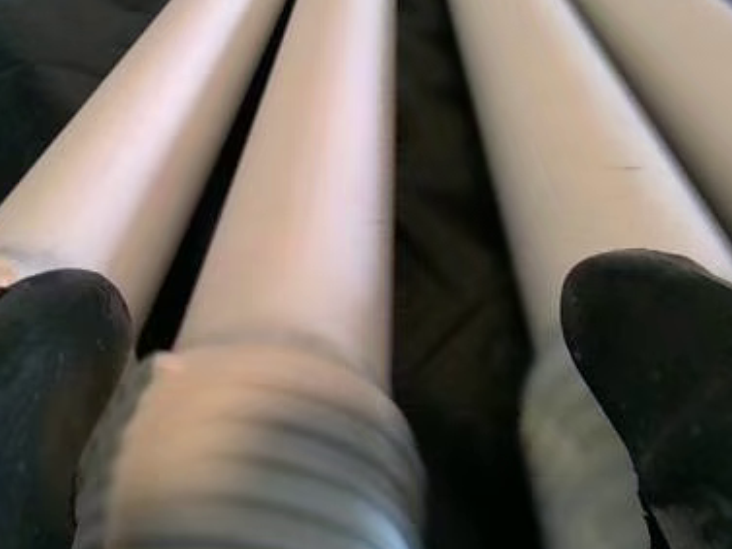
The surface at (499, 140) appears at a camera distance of 16.8 centimetres.
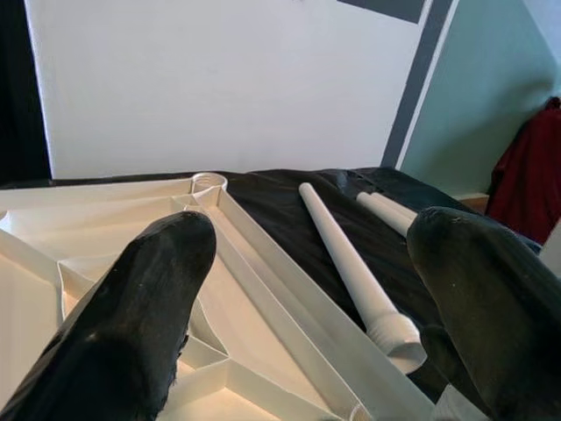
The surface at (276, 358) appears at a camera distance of 30.1 centimetres.
